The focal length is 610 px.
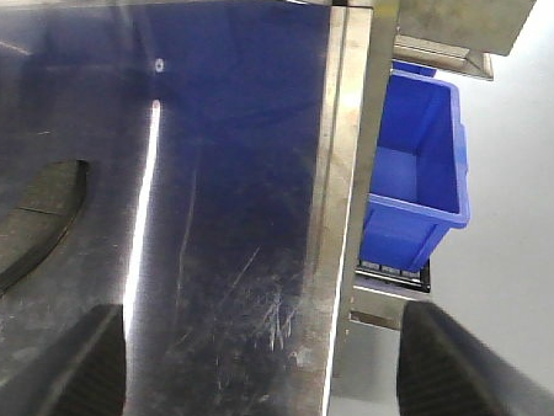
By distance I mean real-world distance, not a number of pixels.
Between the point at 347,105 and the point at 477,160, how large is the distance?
1.291 meters

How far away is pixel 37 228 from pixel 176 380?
0.135 metres

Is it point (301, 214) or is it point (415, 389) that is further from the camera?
point (301, 214)

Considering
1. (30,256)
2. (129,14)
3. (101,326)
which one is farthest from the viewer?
(129,14)

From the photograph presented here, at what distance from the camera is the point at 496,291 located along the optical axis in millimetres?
1381

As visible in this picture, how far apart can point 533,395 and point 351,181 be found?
34.9 cm

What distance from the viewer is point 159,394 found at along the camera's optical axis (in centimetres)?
32.2

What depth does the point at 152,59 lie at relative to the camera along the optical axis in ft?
1.713

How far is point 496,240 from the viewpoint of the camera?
4.821 ft

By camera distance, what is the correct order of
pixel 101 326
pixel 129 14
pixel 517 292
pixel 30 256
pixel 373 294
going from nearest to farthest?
pixel 101 326, pixel 30 256, pixel 129 14, pixel 373 294, pixel 517 292

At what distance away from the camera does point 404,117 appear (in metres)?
1.310

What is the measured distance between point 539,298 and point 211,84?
1.128 metres

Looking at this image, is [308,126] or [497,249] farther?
[497,249]

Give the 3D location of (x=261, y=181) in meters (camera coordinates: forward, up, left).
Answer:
(0.428, 0.019, 0.011)

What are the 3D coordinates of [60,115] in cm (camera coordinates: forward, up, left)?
(47.1, 7.3, 16.8)

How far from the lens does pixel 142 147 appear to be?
0.449m

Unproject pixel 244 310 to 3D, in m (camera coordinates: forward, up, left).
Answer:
(0.357, -0.060, 0.019)

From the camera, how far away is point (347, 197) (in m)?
0.419

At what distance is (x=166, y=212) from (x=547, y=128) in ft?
5.332

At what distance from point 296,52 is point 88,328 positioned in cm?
43.9

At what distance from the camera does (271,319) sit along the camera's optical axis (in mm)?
353

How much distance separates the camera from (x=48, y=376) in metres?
0.088
